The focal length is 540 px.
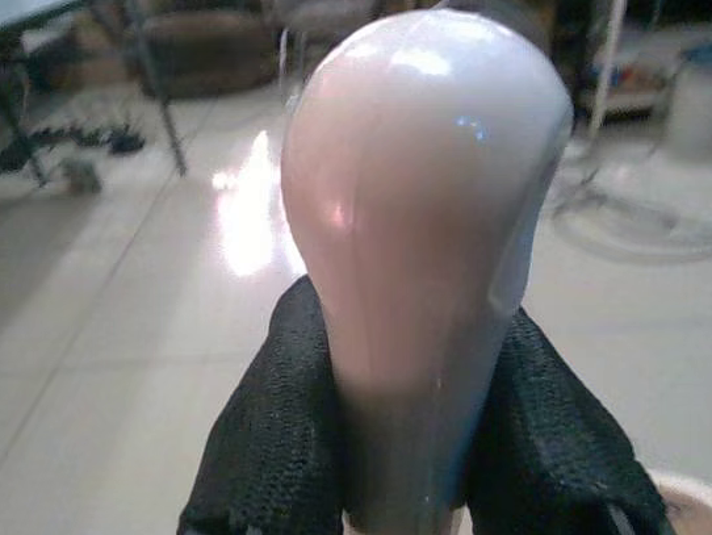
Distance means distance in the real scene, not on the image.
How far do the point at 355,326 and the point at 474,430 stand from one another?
0.024 m

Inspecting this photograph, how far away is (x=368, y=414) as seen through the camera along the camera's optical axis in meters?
0.062

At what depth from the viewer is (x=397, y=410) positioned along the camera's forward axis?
62mm

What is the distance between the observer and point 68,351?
111.2 cm

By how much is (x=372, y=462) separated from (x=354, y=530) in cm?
2.0

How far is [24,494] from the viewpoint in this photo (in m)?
0.856

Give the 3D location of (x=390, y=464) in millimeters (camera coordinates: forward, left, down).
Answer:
(68, -4, 25)

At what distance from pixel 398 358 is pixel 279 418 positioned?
0.017 metres

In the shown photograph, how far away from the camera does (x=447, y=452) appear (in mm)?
68

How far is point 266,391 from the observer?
0.221 feet

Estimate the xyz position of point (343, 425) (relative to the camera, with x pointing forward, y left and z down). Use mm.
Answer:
(64, 1, 19)

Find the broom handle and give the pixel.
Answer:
[427,210]

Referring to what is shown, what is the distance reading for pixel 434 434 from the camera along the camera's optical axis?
0.065m

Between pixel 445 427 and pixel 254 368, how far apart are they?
28mm

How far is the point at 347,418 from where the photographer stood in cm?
6.4
